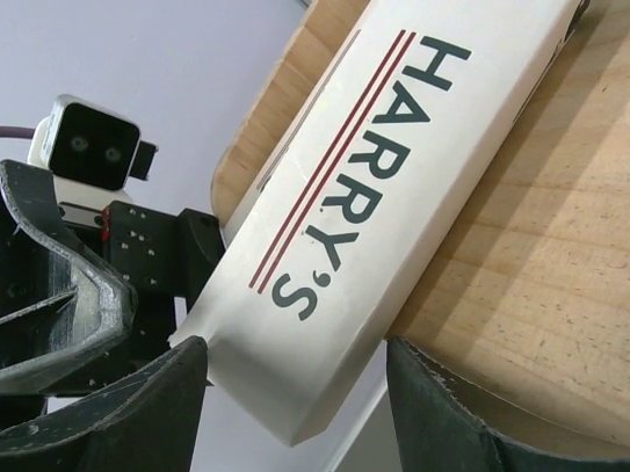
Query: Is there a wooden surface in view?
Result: Yes, there is
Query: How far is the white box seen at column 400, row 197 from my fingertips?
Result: 5.7 centimetres.
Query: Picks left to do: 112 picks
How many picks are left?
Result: There are 112 picks left.
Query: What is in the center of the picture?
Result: A long white box
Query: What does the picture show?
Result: A long white Harry's box with two red stripes lies on a wooden surface, with dark gripper fingers in the foreground and black equipment on the left.
